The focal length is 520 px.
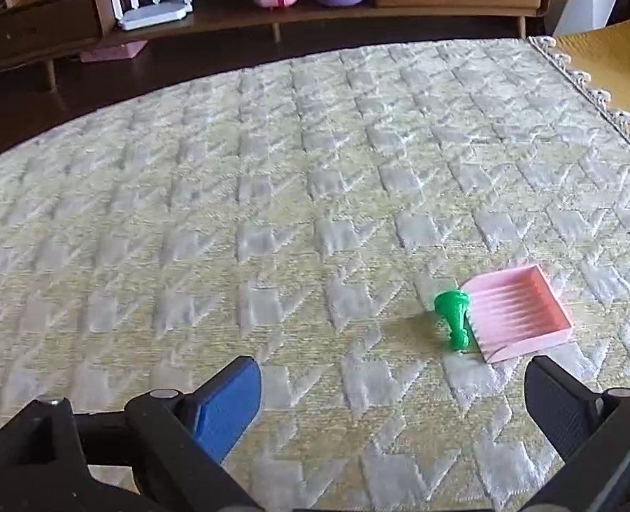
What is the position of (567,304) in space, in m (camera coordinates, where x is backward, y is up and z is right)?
(-0.230, -0.024, 0.120)

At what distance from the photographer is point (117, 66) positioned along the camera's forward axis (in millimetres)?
1644

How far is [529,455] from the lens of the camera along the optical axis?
18.1 centimetres

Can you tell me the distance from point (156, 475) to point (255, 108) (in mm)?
335

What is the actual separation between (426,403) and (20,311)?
22.2 centimetres

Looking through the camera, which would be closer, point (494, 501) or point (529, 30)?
point (494, 501)

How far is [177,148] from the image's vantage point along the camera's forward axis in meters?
0.352

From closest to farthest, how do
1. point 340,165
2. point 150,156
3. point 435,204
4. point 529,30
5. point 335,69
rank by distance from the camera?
point 435,204, point 340,165, point 150,156, point 335,69, point 529,30

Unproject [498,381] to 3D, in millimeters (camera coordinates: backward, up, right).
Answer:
(-207, -54, 76)

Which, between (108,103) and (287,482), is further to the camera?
(108,103)

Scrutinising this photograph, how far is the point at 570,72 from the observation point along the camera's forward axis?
39.2 centimetres

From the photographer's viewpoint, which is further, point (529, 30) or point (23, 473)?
point (529, 30)

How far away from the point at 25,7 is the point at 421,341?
1676mm

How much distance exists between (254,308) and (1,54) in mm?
1720

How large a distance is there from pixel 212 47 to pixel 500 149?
5.013ft

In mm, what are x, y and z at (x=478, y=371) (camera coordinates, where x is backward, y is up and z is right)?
(-212, -50, 69)

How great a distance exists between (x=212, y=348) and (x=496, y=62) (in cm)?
33.7

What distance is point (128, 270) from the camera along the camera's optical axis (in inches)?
10.87

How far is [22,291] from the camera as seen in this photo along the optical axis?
27.2cm

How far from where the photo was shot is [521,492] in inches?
6.76

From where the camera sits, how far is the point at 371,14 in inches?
54.51

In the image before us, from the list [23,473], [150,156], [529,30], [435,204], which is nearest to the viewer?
[23,473]

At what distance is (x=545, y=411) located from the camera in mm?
119
